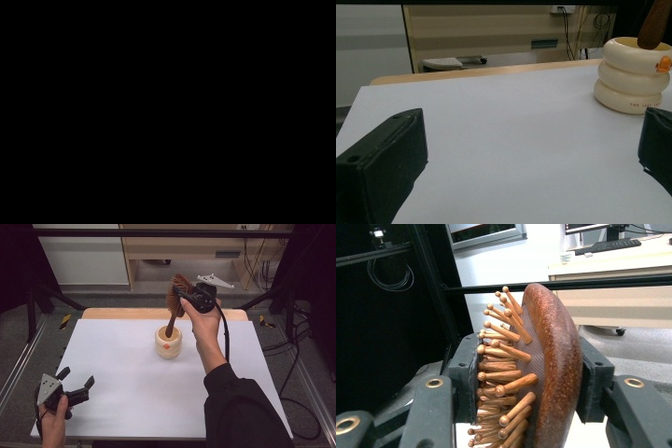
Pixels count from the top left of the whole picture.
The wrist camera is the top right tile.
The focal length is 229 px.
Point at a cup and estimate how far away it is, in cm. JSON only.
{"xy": [635, 76], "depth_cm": 32.1}
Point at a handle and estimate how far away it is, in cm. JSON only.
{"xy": [658, 12], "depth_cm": 33.2}
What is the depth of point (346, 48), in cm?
120.6
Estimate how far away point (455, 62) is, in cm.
195.6
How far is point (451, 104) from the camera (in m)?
0.355
